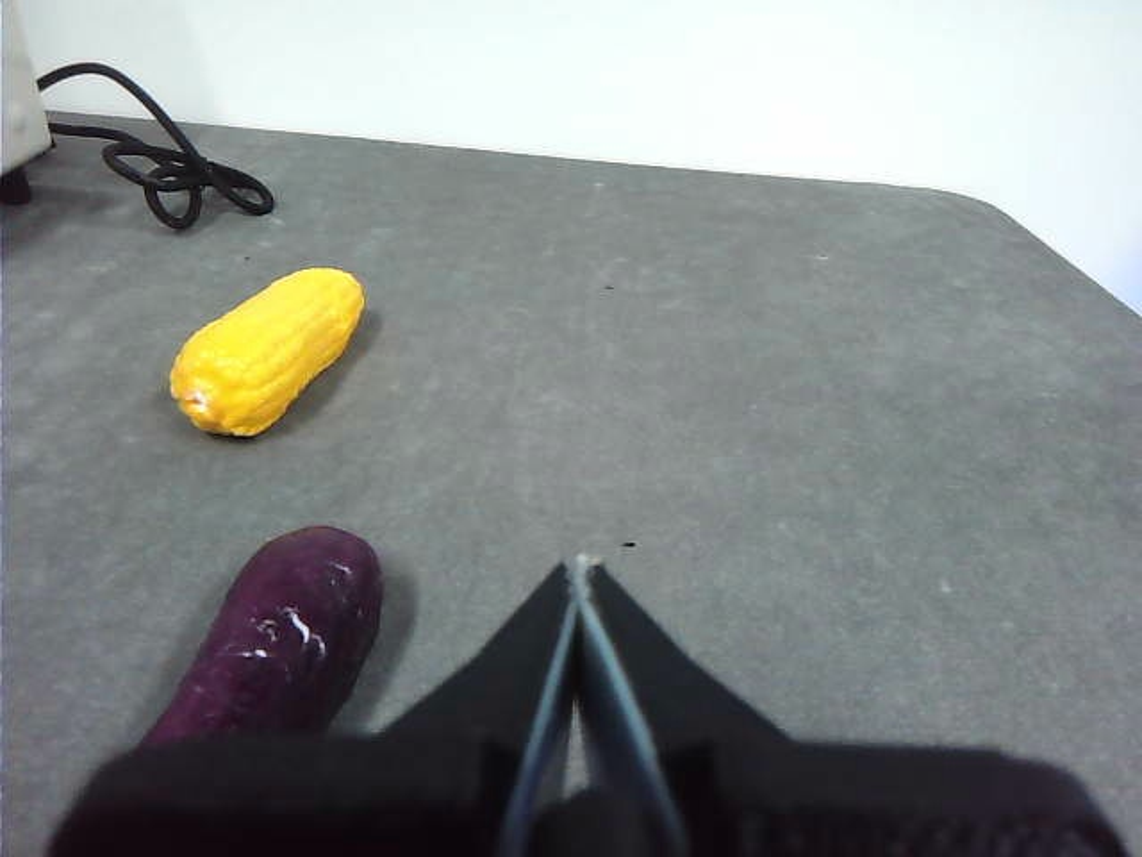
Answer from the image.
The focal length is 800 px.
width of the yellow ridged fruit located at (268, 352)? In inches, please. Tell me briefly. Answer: Probably around 1.7 inches.
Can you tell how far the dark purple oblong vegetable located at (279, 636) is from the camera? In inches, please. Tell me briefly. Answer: Approximately 8.3 inches.
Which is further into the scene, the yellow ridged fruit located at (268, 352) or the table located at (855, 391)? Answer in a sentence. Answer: The table is farther.
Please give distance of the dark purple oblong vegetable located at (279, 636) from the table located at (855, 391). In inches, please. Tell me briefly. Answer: About 12.9 inches, straight-line.
